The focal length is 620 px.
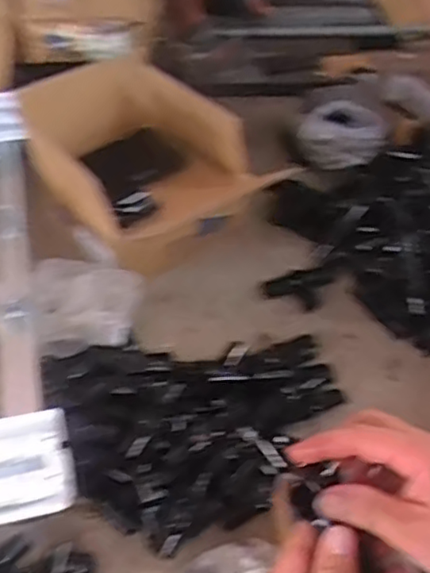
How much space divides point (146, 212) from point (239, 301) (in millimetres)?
250

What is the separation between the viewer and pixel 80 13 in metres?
1.418

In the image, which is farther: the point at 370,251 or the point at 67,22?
the point at 67,22

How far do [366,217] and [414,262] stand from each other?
0.143 m

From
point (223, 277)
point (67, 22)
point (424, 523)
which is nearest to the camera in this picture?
point (424, 523)

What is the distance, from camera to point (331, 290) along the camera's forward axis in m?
1.133

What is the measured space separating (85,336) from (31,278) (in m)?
0.129

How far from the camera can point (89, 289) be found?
993 mm

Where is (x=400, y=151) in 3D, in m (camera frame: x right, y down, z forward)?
(0.379, -0.275, 1.283)

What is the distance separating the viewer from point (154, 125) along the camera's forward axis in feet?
4.363

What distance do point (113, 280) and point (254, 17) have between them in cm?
121.0

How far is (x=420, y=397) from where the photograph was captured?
0.989 m

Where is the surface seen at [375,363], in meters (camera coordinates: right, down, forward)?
(0.276, 0.133, 1.077)

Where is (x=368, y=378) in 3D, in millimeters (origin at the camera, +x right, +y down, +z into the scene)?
(242, 145, 989)

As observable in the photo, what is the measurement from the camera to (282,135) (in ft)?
5.118

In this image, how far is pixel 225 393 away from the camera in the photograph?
3.029 ft

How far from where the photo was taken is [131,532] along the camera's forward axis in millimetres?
813

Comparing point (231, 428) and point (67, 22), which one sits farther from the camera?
point (67, 22)

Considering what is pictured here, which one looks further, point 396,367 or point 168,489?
point 396,367

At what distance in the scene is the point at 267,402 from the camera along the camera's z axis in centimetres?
92.8

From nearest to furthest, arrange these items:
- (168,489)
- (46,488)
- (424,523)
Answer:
(424,523)
(46,488)
(168,489)

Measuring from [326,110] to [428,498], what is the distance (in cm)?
119.3

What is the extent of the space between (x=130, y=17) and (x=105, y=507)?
3.596 ft
